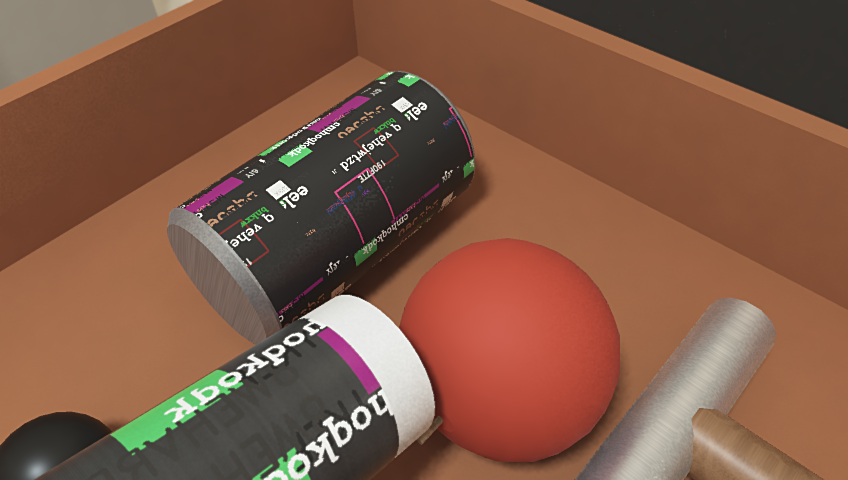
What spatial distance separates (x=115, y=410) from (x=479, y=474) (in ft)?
0.466

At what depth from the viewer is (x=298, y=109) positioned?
0.377m

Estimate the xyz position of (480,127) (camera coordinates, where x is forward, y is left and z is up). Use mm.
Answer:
(363, -31, 63)

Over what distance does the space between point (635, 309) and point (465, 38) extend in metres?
0.163

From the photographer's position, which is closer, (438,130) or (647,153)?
(438,130)

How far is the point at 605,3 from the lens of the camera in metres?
0.549

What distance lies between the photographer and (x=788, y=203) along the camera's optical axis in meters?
0.269

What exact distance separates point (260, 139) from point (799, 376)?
28.1 centimetres

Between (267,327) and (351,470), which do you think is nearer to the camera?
(351,470)

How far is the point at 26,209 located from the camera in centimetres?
29.5

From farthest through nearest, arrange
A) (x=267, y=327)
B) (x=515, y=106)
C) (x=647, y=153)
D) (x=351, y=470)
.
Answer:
(x=515, y=106), (x=647, y=153), (x=267, y=327), (x=351, y=470)

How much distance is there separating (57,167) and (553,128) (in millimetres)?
237

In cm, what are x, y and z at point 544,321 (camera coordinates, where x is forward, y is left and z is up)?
(19.1, -3.5, -2.4)

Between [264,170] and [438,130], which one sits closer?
[264,170]

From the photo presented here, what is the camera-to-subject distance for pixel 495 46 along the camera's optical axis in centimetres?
32.9

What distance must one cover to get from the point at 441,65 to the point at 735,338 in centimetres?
21.1

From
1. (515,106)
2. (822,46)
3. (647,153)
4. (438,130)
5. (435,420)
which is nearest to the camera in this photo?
(435,420)

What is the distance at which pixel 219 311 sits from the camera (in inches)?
10.68

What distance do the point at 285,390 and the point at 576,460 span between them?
12.2 centimetres

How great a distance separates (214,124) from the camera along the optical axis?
352 mm

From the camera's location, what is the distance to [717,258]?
299 millimetres

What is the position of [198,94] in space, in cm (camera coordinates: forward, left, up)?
(33.5, 11.5, 7.5)

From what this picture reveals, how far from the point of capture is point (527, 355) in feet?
0.617
